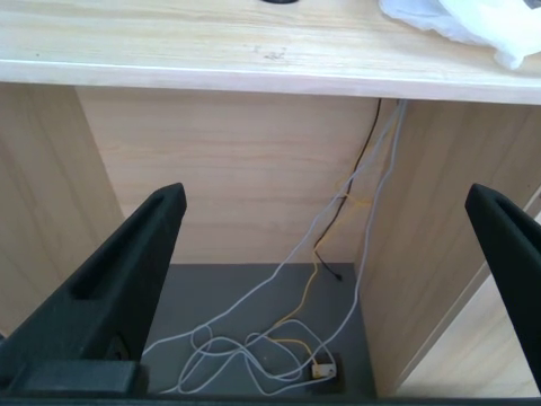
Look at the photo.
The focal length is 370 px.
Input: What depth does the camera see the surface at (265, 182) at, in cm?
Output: 103.7
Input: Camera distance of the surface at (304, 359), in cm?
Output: 108.9
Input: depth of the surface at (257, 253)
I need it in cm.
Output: 126.0
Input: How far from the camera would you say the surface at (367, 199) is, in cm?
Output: 107.5
